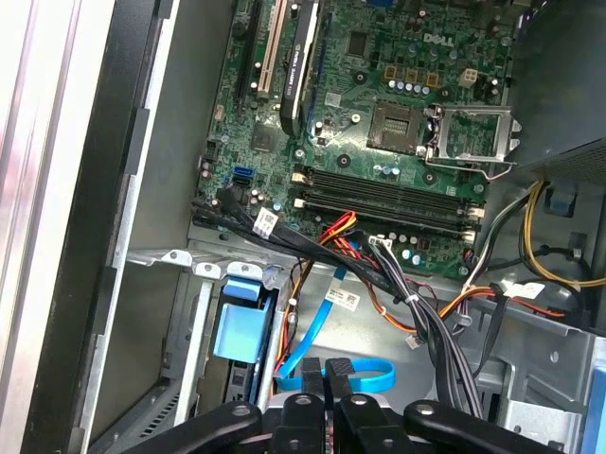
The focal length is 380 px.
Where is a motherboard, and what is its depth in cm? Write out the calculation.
Position in the image: (361, 106)
Edges: (220, 85), (509, 149)
Apparent span = √((509 - 220)² + (149 - 85)²) = 296 px
Actual span ≈ 24.8 cm
Distance = focal length × actual span / apparent span = 380 × 24.8 / 296 = 31.8 cm
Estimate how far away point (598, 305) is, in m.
0.300
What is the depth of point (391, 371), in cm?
21.0
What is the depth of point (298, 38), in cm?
25.9
